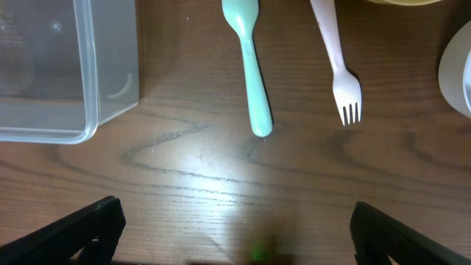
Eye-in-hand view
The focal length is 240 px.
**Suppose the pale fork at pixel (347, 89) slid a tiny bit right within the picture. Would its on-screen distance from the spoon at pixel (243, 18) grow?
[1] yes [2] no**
[1]

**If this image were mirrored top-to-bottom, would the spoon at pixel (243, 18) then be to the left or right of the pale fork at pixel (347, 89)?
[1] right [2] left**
[2]

